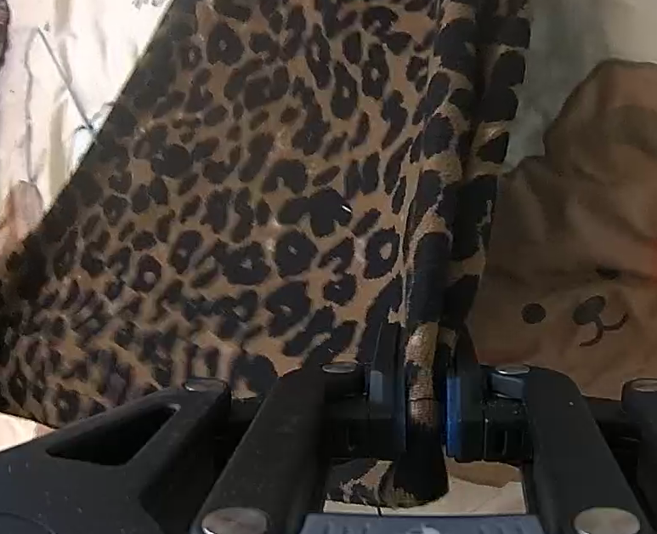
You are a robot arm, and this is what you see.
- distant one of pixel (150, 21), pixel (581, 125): Pixel (150, 21)
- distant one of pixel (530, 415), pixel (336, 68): Pixel (336, 68)
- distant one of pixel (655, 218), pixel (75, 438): Pixel (655, 218)
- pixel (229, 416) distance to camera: 9.2 cm
